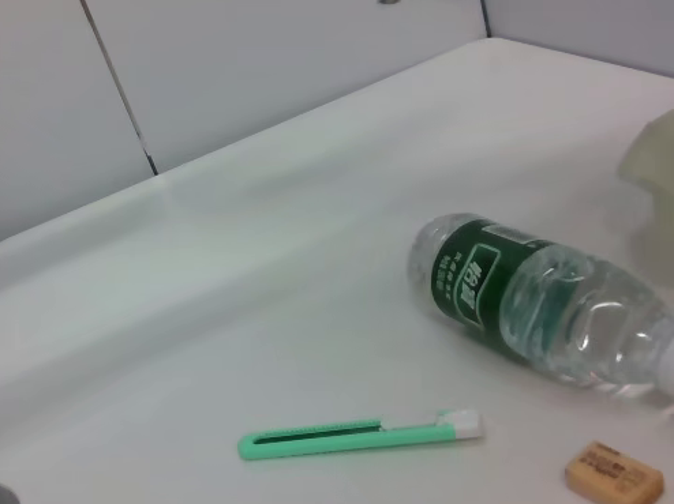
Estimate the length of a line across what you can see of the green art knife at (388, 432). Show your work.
Physical size ≈ 12.7 cm
Endpoints: (237, 449), (480, 423)
Size in pixels = √((480 − 237)² + (449 − 423)²) = 244 px
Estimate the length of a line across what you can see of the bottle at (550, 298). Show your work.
Physical size ≈ 6.3 cm
Endpoints: (526, 364), (569, 247)
Size in pixels = √((569 − 526)² + (364 − 247)²) = 125 px
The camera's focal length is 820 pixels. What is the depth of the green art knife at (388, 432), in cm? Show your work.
Depth = focal length × physical size / size in pixels = 820 × 12.7 / 244 = 42.7 cm
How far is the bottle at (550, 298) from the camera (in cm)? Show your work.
Depth = focal length × physical size / size in pixels = 820 × 6.3 / 125 = 41.3 cm
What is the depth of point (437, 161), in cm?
68.9
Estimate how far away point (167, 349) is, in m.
0.565
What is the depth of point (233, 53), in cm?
87.0
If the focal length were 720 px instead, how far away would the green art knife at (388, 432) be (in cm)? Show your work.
Depth = focal length × physical size / size in pixels = 720 × 12.7 / 244 = 37.5 cm
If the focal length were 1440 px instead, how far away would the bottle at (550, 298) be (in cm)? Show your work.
Depth = focal length × physical size / size in pixels = 1440 × 6.3 / 125 = 72.6 cm
